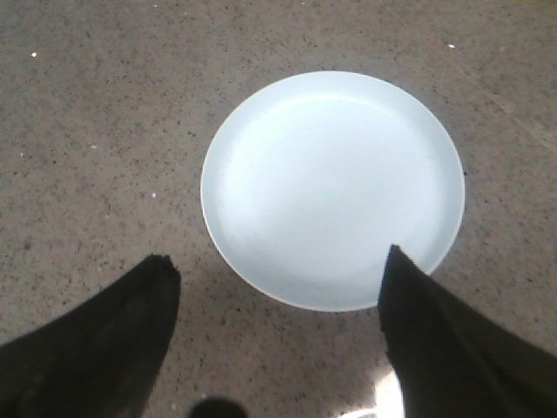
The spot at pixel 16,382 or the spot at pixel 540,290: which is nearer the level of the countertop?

The spot at pixel 540,290

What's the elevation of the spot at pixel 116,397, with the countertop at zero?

20.5 cm

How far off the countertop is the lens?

29.6 cm

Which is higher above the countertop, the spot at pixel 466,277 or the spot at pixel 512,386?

The spot at pixel 512,386

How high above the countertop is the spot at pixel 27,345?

22.4 cm

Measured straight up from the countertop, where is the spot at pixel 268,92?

1.8 cm

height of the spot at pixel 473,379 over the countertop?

21.4 cm

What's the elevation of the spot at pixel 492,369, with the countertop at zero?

21.8 cm

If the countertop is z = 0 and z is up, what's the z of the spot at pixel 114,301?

20.9 cm

